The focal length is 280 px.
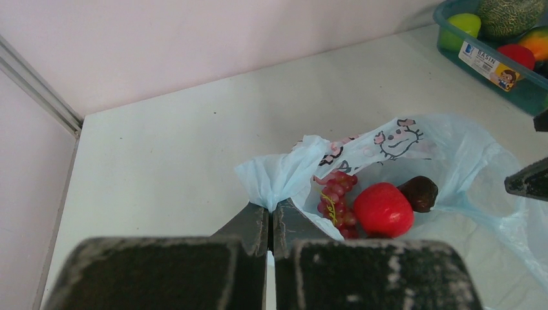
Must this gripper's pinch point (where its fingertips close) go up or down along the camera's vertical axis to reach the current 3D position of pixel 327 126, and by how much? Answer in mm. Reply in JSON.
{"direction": "up", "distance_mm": 75}

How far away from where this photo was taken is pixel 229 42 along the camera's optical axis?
2.027ft

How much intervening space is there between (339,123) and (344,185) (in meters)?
0.173

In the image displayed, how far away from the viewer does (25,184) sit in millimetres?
501

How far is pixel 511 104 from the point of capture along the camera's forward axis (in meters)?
0.526

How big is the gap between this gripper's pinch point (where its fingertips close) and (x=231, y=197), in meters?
0.343

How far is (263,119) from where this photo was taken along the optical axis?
1.907 feet

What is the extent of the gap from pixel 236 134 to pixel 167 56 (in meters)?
0.236

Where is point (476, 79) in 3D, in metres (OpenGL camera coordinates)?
(0.419, 0.158, -0.575)

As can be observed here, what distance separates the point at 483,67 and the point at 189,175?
1.986ft

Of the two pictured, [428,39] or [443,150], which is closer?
[443,150]

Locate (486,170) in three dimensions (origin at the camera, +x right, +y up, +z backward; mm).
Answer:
(221, -16, -289)

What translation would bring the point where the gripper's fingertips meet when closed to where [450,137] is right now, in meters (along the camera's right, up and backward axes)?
(0.193, 0.039, -0.153)

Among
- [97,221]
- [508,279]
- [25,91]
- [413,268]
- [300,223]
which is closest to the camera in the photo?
[413,268]

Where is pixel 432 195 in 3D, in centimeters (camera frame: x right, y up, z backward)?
(20.5, -5.3, -36.3)

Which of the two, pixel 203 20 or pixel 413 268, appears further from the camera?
pixel 203 20

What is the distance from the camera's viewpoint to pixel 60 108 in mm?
619

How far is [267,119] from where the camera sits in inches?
22.84

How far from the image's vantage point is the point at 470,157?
0.293m

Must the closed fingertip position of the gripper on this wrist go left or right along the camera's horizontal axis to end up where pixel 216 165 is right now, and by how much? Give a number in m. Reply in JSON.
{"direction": "left", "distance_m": 0.111}

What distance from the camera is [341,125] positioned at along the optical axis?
545 mm

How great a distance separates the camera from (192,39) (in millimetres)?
591

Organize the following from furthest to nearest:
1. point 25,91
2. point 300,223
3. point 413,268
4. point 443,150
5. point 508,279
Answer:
1. point 25,91
2. point 508,279
3. point 443,150
4. point 300,223
5. point 413,268

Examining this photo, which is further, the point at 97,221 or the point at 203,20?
the point at 203,20

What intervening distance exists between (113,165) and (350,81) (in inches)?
20.87

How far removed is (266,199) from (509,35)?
29.24 inches

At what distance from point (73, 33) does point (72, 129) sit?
0.772ft
